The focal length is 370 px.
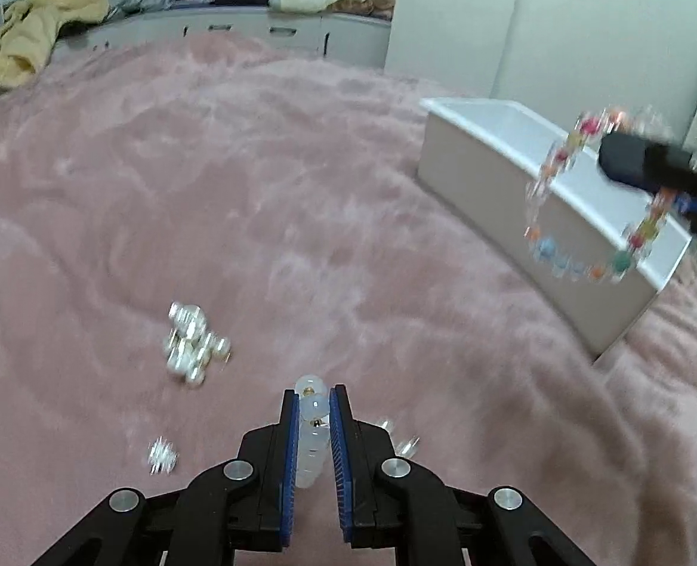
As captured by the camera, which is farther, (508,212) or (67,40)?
(67,40)

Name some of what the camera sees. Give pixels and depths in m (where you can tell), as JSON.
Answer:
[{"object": "white box", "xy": [495, 177], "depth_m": 0.310}, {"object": "white bead bracelet", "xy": [311, 436]}]

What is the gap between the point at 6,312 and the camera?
194 mm

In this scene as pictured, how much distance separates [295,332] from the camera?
24.5 centimetres

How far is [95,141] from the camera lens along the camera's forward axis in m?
0.341

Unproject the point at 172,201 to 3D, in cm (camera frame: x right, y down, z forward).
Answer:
(-16.0, -7.8, 30.6)

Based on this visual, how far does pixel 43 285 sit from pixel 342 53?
62.79 inches

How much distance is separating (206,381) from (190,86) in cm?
50.4

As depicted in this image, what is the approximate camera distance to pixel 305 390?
0.410 feet

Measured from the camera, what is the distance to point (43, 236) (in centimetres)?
24.5

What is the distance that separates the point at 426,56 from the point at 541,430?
1.227 meters

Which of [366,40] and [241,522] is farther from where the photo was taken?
[366,40]

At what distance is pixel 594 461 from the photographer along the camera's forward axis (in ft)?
0.636

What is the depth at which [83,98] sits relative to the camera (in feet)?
1.240

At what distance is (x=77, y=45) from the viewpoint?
1.101 meters

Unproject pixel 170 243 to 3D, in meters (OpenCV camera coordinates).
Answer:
(-0.145, -0.034, 0.275)

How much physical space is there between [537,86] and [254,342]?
1.373 meters

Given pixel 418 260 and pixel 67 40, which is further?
pixel 67 40
